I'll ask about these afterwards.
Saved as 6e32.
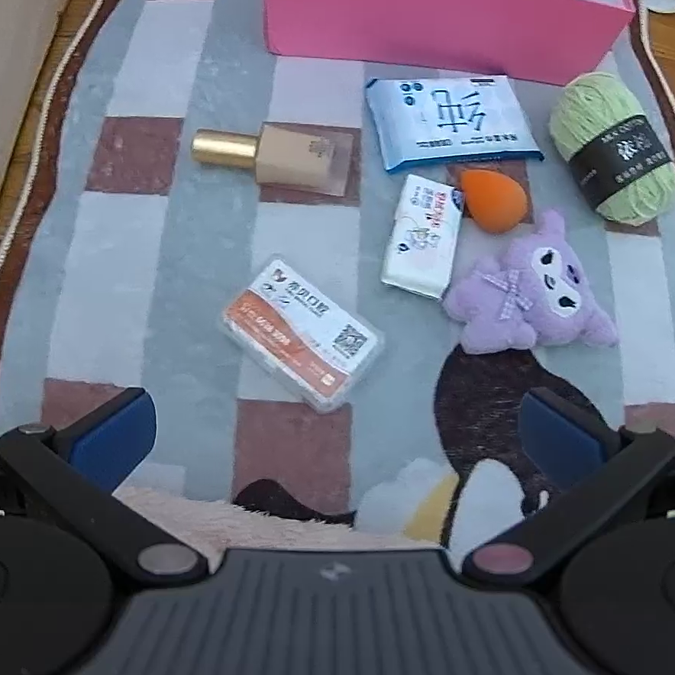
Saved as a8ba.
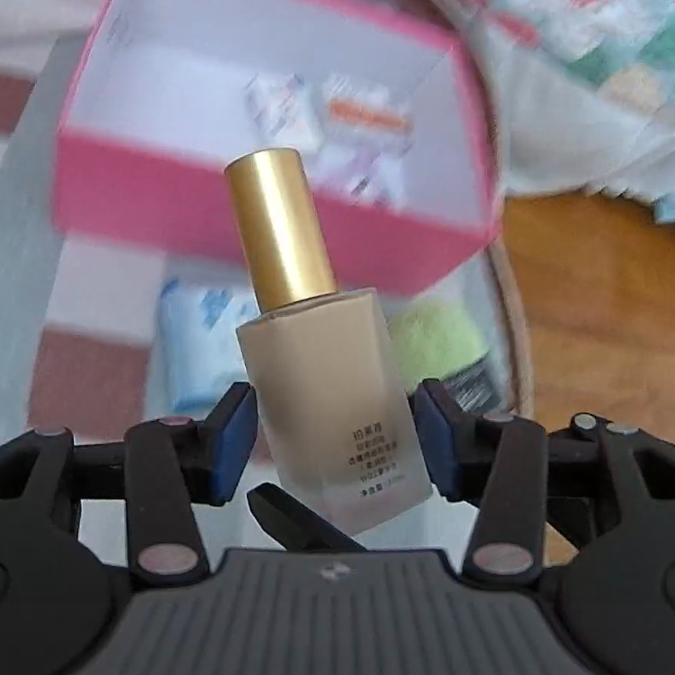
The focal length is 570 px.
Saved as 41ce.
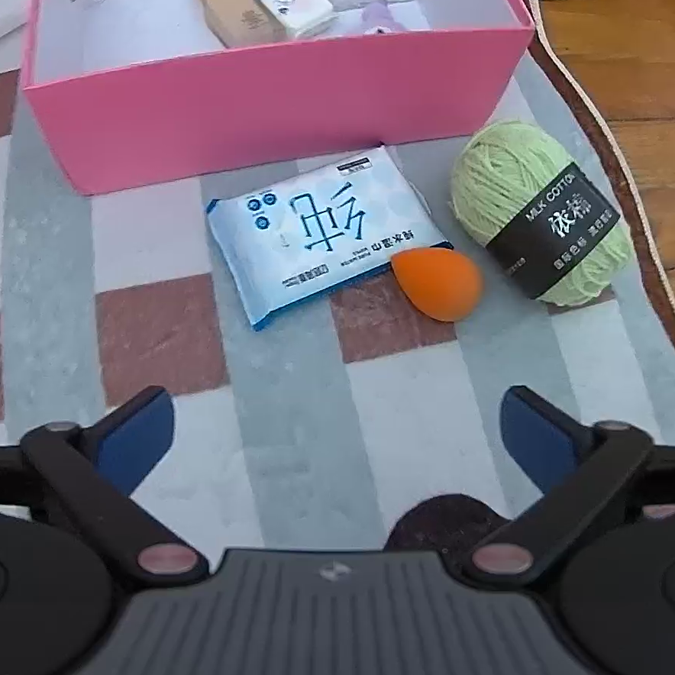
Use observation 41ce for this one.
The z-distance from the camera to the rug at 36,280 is 31.2 cm.
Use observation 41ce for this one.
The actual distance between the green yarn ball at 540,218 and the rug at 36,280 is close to 29.1 cm.
